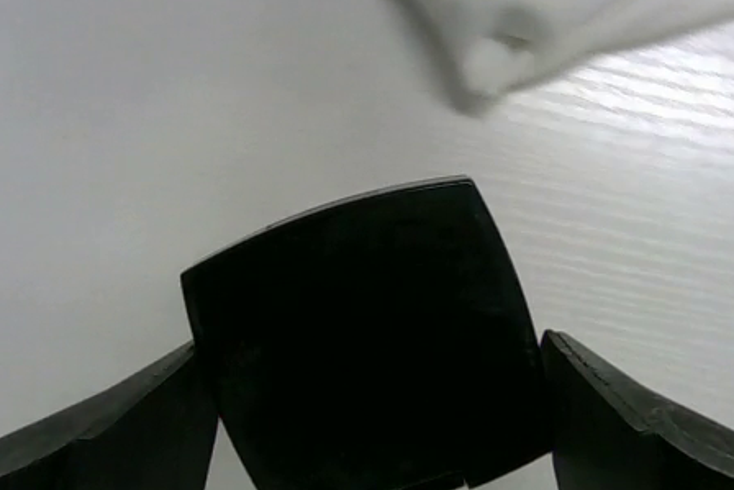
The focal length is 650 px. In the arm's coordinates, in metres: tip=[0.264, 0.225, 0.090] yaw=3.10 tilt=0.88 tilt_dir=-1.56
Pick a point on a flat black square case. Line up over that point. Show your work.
Flat black square case: at (369, 343)
Spot straight below the gripper: (383, 349)
Gap right in the picture ≈ -0.001 m
Gap up in the picture ≈ 0.004 m
Picture right, in the arm's axes = (cos(yaw), sin(yaw)) = (cos(3.10), sin(3.10)) = (-0.999, 0.042)
Picture up, in the arm's axes = (-sin(yaw), cos(yaw)) = (-0.042, -0.999)
Move = gap right · picture right + gap up · picture up = -0.001 · (-0.999, 0.042) + 0.004 · (-0.042, -0.999) = (0.001, -0.004) m
Target = tip + move = (0.264, 0.225) + (0.001, -0.004) = (0.265, 0.221) m
Length of the move = √(0.001² + (-0.004)²) = 0.004 m
Lined up to begin with (within 0.02 m)? 0.004 < 0.02, so yes
